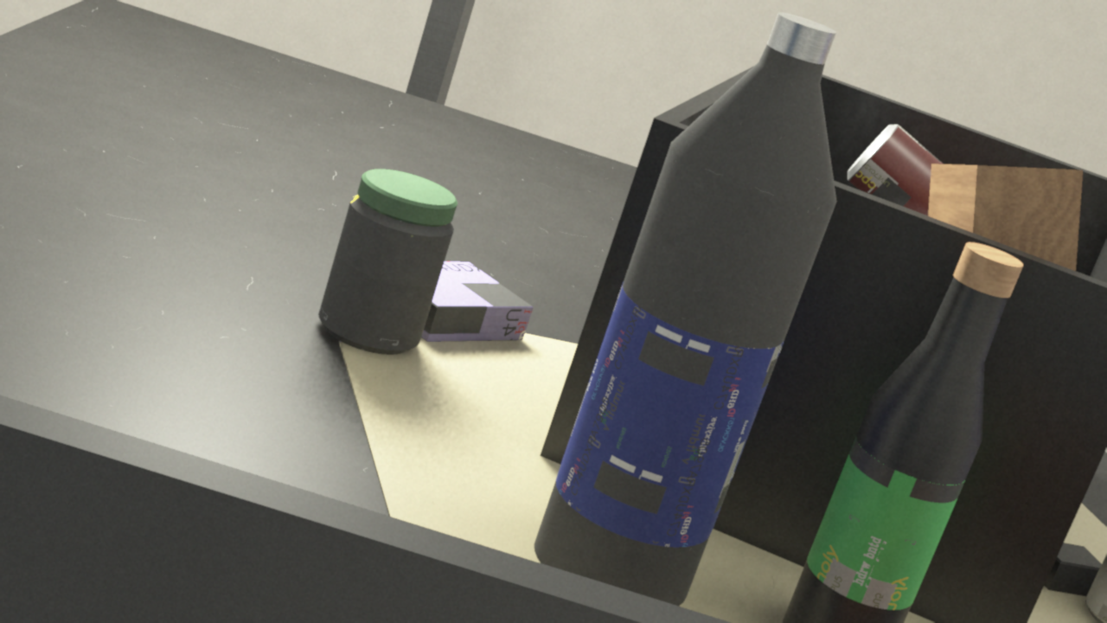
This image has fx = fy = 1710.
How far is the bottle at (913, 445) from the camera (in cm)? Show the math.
Physical span ≈ 5.9 cm
Opposite edges: (861, 424), (970, 468)
Span in the image = √((970 - 861)² + (468 - 424)²) = 118 px
Distance from the camera = focal length · physical span / span in the image = 1710 · 5.9 / 118 = 85.5 cm
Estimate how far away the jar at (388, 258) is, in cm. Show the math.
Physical span ≈ 11.9 cm
Opposite edges: (363, 349), (413, 174)
Span in the image = √((413 - 363)² + (349 - 174)²) = 182 px
Distance from the camera = focal length · physical span / span in the image = 1710 · 11.9 / 182 = 111.8 cm
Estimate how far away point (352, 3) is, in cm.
399.5
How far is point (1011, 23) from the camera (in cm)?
429.6
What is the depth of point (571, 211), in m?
1.60
